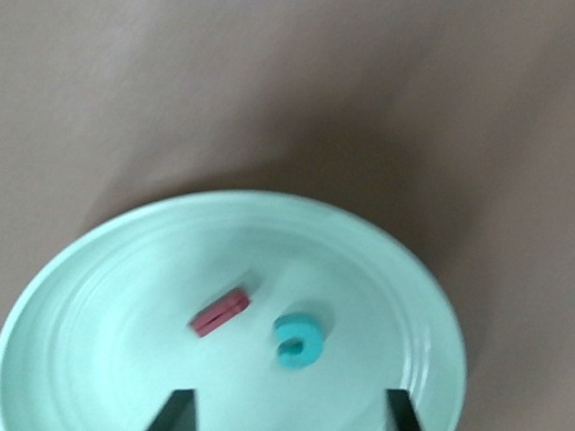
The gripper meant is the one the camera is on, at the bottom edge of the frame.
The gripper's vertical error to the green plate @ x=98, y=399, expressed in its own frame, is 22 millimetres down.
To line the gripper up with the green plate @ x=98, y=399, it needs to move 90 millimetres to the left.
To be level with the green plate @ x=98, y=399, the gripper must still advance 58 millimetres.
